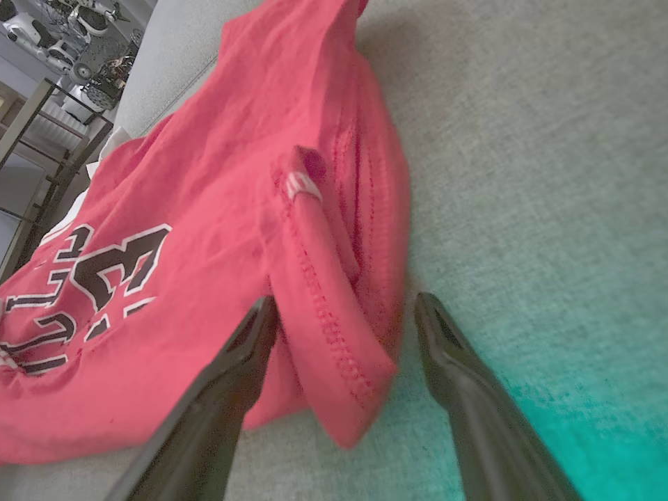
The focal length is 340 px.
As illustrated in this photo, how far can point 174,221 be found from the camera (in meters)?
0.181

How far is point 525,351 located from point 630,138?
59mm

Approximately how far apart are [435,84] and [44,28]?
400.9cm

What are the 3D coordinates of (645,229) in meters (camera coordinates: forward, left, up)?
(0.075, -0.071, 0.005)

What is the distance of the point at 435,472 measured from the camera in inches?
3.19

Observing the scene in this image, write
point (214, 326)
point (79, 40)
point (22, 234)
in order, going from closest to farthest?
point (214, 326), point (22, 234), point (79, 40)

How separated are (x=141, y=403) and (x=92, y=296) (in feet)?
0.333

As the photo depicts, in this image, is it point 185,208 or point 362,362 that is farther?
point 185,208

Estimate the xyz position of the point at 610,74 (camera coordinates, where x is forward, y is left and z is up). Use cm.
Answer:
(9.3, -7.5, 4.8)

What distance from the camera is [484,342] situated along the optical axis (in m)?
0.085

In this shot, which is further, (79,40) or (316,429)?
(79,40)

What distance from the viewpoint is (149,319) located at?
148 millimetres

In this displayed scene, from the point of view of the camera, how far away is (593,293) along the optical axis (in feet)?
0.250

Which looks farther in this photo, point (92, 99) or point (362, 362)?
point (92, 99)

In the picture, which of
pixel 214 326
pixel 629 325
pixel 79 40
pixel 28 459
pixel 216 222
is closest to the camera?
pixel 629 325

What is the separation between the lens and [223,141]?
0.167m

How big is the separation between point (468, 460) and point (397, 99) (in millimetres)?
123

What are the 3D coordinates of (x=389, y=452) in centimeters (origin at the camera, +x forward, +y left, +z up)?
(8.8, -1.5, -5.5)

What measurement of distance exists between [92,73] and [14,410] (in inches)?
135.21

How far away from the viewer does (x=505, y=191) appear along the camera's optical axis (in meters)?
0.096

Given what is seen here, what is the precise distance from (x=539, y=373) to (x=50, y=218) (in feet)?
9.572

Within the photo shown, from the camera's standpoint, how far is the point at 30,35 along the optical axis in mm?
2752

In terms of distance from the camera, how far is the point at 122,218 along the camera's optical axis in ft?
0.646
